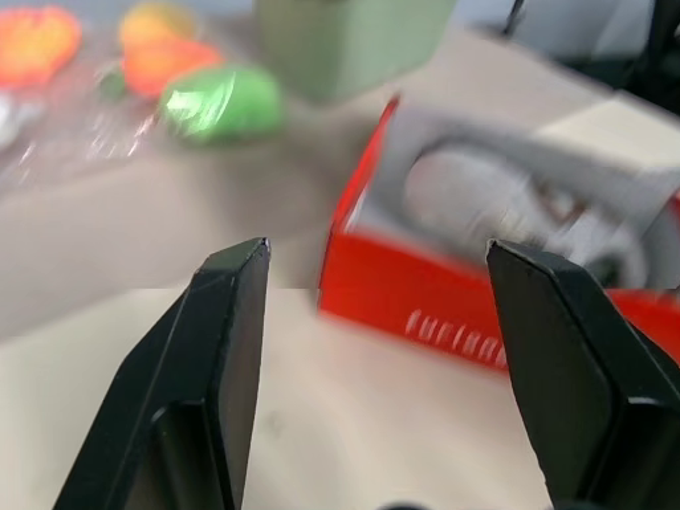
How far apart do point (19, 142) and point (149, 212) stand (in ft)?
0.323

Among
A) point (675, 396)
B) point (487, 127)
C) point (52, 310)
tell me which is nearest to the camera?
point (675, 396)

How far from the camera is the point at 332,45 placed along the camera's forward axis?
44.9 centimetres

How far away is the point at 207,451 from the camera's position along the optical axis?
6.4 centimetres

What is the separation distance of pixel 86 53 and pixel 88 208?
7.42 inches

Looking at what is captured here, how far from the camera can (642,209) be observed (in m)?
0.342

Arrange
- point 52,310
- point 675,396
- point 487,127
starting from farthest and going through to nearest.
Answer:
point 487,127
point 52,310
point 675,396

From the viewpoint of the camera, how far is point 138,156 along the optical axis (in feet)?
1.208

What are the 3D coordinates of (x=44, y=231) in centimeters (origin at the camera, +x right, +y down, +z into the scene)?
(-17.5, -1.4, 30.8)

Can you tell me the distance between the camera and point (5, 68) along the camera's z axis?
38.6cm

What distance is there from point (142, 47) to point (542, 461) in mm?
457

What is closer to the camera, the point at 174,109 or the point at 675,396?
the point at 675,396

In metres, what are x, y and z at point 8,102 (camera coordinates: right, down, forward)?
(-0.218, -0.101, 0.337)

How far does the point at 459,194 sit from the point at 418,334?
10.0 centimetres

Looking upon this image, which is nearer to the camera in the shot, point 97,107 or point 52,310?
point 52,310

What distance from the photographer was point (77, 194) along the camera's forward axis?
338 mm

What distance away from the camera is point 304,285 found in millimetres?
309

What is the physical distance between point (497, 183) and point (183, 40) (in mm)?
293

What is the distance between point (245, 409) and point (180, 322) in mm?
17

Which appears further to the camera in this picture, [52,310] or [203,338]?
[52,310]

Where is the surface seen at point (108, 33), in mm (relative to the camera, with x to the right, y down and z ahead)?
(-213, -203, 468)

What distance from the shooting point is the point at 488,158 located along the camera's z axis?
34.5 cm

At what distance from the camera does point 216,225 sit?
1.105 ft
